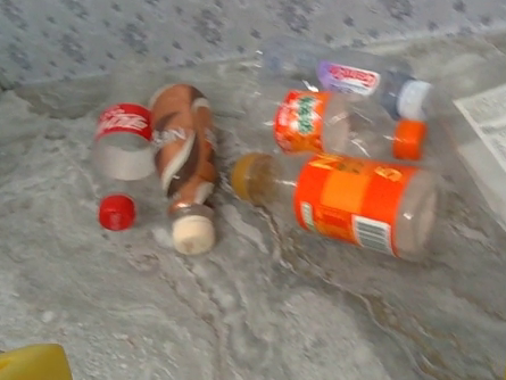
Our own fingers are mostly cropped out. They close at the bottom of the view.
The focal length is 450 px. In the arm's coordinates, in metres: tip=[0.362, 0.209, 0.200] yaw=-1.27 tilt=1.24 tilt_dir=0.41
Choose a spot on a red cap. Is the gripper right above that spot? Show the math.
Red cap: at (116, 211)
Spot straight below the gripper: below the picture
Gap right in the picture ~ -0.185 m
Gap up in the picture ~ 0.206 m
Picture right, in the arm's axes = (cos(yaw), sin(yaw)) = (cos(-1.27), sin(-1.27)) = (0.296, -0.955)
Picture up, in the arm's axes = (-sin(yaw), cos(yaw)) = (0.955, 0.296)
Move = gap right * picture right + gap up * picture up = -0.185 * (0.296, -0.955) + 0.206 * (0.955, 0.296) = (0.142, 0.238) m
Target = tip + move = (0.362, 0.209) + (0.142, 0.238) = (0.504, 0.447) m
Distance to move = sqrt(0.142**2 + 0.238**2) = 0.277 m
Lined up (within 0.02 m)? 0.277 >= 0.02, so no
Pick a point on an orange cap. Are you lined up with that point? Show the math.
Orange cap: at (409, 137)
Spot straight below the gripper: below the picture
Gap right in the picture ~ 0.052 m
Gap up in the picture ~ 0.213 m
Picture right, in the arm's axes = (cos(yaw), sin(yaw)) = (cos(-1.27), sin(-1.27)) = (0.296, -0.955)
Picture up, in the arm's axes = (-sin(yaw), cos(yaw)) = (0.955, 0.296)
Move = gap right * picture right + gap up * picture up = 0.052 * (0.296, -0.955) + 0.213 * (0.955, 0.296) = (0.219, 0.013) m
Target = tip + move = (0.362, 0.209) + (0.219, 0.013) = (0.581, 0.222) m
Distance to move = sqrt(0.219**2 + 0.013**2) = 0.219 m
Lined up (within 0.02 m)? 0.219 >= 0.02, so no
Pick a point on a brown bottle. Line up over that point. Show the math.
Brown bottle: at (184, 139)
Spot straight below the gripper: below the picture
Gap right in the picture ~ -0.124 m
Gap up in the picture ~ 0.257 m
Picture right, in the arm's axes = (cos(yaw), sin(yaw)) = (cos(-1.27), sin(-1.27)) = (0.296, -0.955)
Picture up, in the arm's axes = (-sin(yaw), cos(yaw)) = (0.955, 0.296)
Move = gap right * picture right + gap up * picture up = -0.124 * (0.296, -0.955) + 0.257 * (0.955, 0.296) = (0.209, 0.194) m
Target = tip + move = (0.362, 0.209) + (0.209, 0.194) = (0.571, 0.403) m
Distance to move = sqrt(0.209**2 + 0.194**2) = 0.285 m
Lined up already (within 0.02 m)? 0.285 >= 0.02, so no
